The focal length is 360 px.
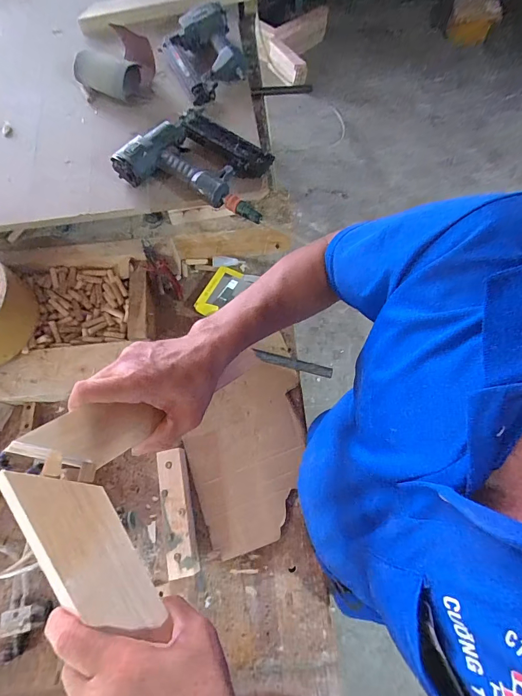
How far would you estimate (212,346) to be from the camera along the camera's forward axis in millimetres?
369

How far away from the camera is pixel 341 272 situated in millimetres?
393

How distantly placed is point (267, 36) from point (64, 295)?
7.212 ft

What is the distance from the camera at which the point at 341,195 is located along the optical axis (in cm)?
190.9

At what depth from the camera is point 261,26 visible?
6.606 ft

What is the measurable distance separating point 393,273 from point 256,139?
520mm

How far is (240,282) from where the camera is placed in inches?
32.49

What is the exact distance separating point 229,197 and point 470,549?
614mm

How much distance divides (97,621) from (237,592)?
0.439m

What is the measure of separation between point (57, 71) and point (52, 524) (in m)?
1.030

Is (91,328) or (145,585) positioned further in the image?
(91,328)

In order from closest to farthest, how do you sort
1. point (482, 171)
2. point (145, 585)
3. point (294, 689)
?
1. point (145, 585)
2. point (294, 689)
3. point (482, 171)

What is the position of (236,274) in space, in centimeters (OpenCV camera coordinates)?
(-5.6, -17.0, 82.1)

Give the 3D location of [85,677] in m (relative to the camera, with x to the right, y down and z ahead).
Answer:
(-0.116, 0.216, 0.234)

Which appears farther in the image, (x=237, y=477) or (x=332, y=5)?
(x=332, y=5)

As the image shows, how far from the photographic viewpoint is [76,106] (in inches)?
31.11

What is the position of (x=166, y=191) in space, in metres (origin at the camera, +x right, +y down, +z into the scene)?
(-0.187, -0.307, 0.701)

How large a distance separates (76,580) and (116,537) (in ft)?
0.126

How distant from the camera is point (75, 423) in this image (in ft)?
1.003

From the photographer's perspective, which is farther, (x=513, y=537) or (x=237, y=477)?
(x=237, y=477)

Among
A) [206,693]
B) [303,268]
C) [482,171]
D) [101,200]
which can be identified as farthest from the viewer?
[482,171]

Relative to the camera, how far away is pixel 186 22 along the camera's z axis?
0.817m

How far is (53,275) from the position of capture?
77.0 cm
